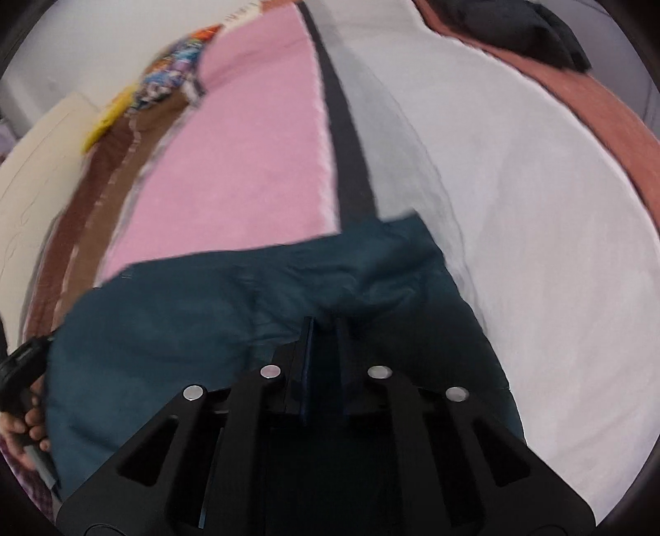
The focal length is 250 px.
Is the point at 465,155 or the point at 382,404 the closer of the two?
the point at 382,404

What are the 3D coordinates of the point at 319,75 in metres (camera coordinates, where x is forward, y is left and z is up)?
(0.374, 0.019, 0.351)

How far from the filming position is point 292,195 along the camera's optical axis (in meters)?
0.233

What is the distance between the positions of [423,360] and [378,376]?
4.5 cm

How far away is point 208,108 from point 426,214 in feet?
1.899

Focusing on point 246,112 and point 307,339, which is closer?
point 307,339

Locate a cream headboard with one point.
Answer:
[37,164]

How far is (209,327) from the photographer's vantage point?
0.154m

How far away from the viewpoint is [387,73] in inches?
12.45

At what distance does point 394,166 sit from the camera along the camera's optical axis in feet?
0.706

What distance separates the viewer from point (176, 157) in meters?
0.386

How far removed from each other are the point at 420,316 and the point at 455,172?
0.480ft

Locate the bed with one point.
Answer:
[550, 226]

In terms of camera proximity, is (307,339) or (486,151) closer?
(307,339)

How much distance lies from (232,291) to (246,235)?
79mm

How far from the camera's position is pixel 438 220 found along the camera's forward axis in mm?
179

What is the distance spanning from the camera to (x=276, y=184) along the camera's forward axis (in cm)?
24.8

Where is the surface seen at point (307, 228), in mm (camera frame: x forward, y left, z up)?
(208, 18, 30)

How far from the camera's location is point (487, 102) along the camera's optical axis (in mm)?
230
